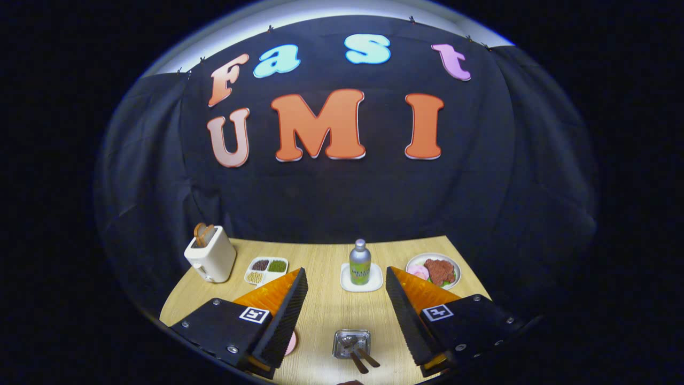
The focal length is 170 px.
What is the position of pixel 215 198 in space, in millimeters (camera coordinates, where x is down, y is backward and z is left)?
(-11, -818, 771)

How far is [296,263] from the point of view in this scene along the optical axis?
1.983 ft

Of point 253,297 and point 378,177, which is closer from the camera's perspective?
point 253,297

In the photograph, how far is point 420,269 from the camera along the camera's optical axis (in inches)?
19.29

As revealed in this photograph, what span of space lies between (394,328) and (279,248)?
0.582 m

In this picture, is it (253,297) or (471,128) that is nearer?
(253,297)

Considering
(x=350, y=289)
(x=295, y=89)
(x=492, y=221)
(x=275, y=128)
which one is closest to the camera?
(x=350, y=289)

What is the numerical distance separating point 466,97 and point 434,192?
517 mm

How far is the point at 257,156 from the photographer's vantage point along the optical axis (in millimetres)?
669

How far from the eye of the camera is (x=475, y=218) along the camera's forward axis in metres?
0.736

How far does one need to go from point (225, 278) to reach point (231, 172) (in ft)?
1.850

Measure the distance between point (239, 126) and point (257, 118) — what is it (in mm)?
110

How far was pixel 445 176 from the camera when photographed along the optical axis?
643 millimetres

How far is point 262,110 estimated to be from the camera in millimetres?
566

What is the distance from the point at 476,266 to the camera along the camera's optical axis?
808 millimetres

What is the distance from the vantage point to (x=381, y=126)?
57.5cm

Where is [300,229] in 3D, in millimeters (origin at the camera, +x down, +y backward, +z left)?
(169, -834, 230)

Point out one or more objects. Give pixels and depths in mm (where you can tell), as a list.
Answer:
- white square dish [347,284]: 491 mm
- green bottle [360,261]: 425 mm
- wire cutlery holder [351,341]
- toaster [210,255]: 420 mm
- pink plate [291,343]
